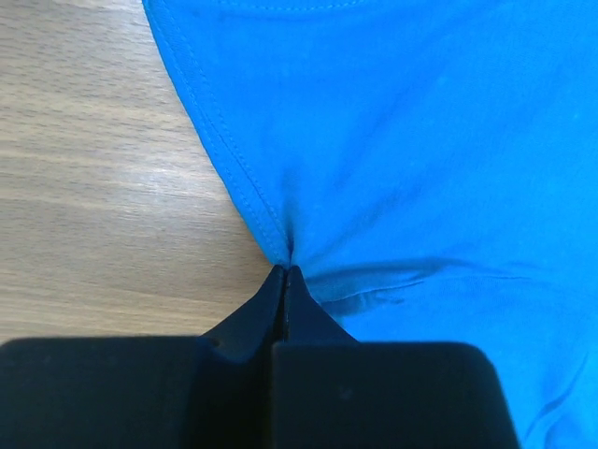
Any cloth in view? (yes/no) Yes.
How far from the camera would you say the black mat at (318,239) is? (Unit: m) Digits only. Black mat not found.
